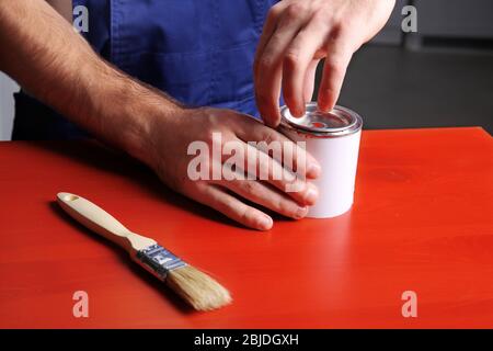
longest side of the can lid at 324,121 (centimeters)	8.7
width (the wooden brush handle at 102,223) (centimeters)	2.3
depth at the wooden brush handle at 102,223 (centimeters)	108.5
